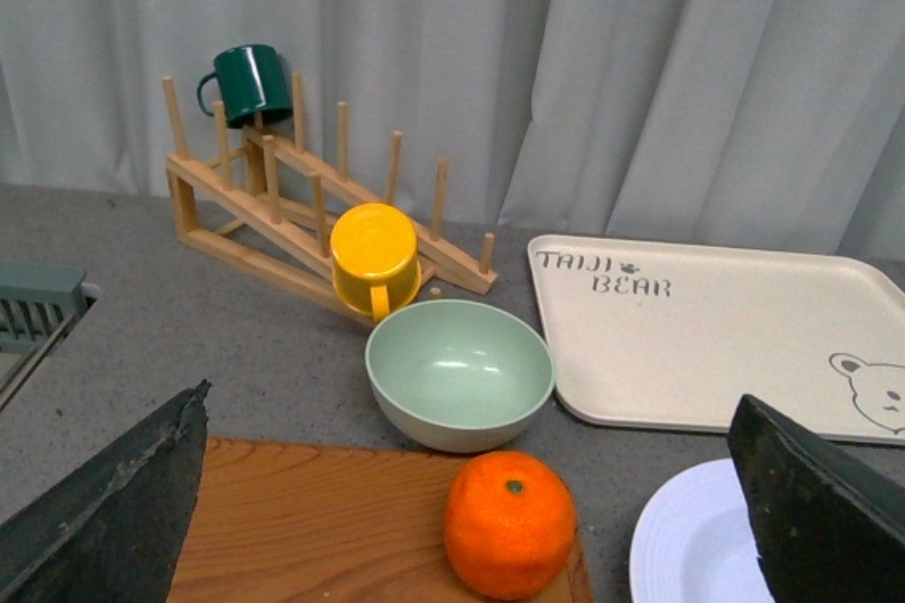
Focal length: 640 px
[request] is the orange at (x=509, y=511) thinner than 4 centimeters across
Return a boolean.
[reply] False
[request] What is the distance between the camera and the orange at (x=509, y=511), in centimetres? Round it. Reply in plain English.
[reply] Around 33 centimeters.
